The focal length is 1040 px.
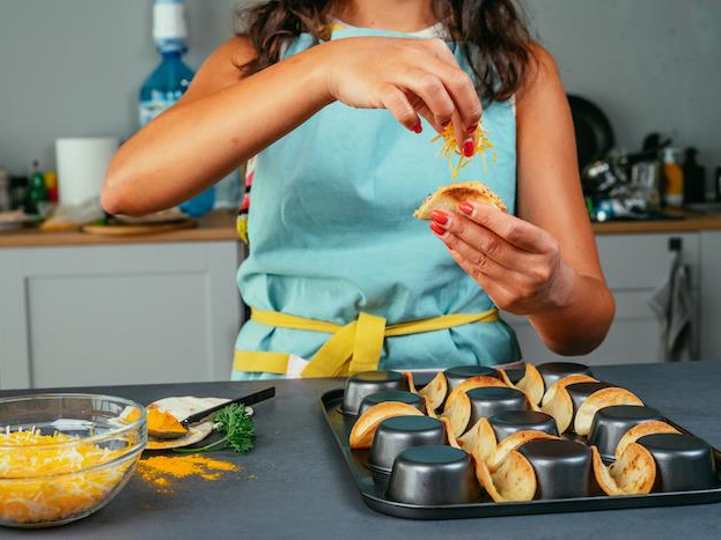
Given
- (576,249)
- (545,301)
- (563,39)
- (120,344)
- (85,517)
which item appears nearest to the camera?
(85,517)

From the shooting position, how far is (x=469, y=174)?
1.47 m

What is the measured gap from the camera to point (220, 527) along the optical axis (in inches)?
30.3

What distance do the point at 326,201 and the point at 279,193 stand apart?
0.07 meters

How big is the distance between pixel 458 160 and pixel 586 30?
2004 mm

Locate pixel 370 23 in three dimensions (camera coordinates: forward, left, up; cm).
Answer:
(156, -2, 37)

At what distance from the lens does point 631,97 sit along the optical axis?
3.33m

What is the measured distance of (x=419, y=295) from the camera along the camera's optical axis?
1415 mm

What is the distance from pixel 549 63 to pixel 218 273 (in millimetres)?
1357

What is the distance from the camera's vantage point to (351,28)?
60.0 inches

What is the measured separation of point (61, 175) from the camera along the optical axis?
301 cm

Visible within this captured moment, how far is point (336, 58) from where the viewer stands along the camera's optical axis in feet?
3.63

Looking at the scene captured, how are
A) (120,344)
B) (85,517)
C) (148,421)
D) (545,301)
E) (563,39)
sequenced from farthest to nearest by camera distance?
(563,39), (120,344), (545,301), (148,421), (85,517)

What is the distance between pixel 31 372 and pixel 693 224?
181 cm

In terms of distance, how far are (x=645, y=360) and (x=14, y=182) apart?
6.28ft

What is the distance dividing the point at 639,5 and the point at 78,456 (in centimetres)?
291

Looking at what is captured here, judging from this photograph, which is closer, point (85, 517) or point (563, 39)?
point (85, 517)

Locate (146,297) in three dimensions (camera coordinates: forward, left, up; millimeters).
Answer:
(2731, 564, -73)

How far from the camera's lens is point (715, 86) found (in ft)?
11.0

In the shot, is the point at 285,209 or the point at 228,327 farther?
the point at 228,327

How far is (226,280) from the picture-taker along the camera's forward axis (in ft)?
8.92

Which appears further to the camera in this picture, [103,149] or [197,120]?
[103,149]

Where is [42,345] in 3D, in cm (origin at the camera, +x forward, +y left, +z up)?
(272, 84, -20)
